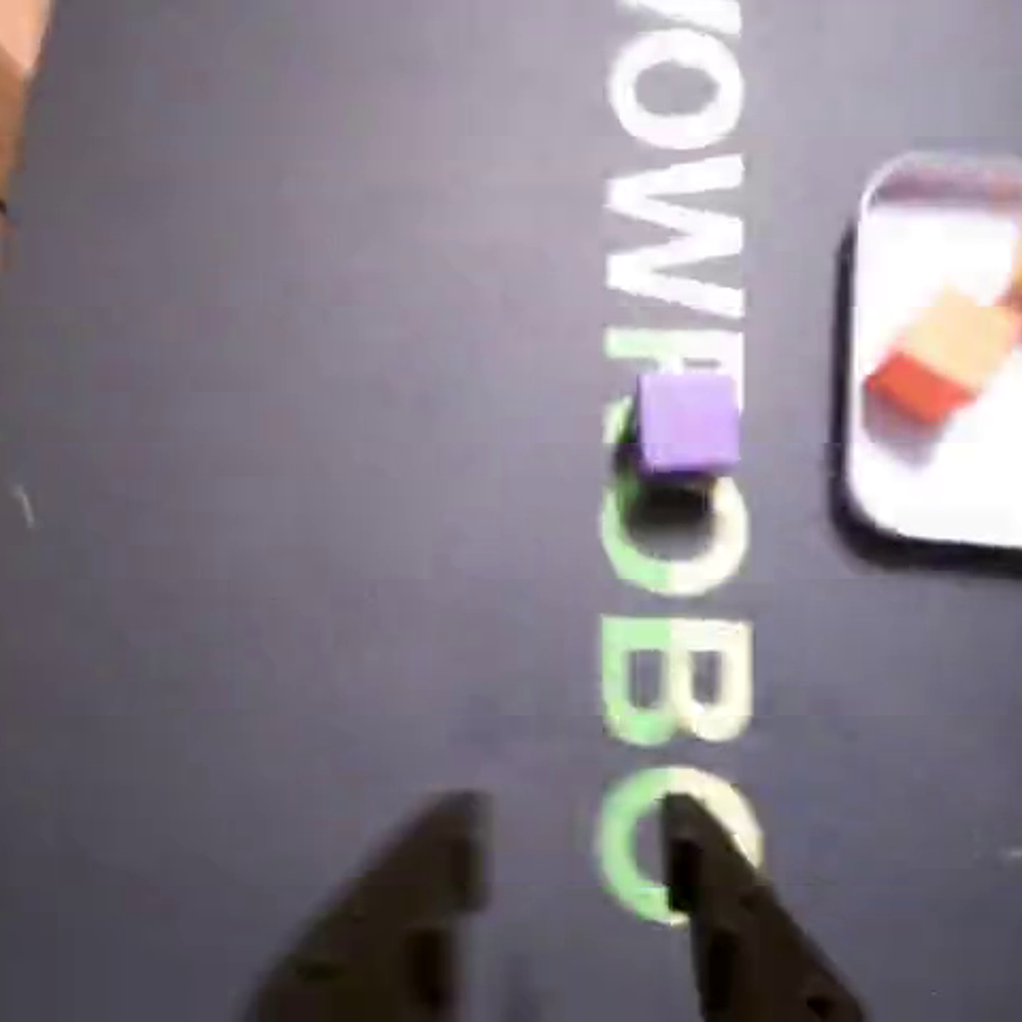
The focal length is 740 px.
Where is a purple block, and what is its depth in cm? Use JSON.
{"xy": [688, 420], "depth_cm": 21.5}
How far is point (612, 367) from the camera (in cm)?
24.0
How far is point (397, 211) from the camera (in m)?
0.242
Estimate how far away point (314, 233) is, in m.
0.241
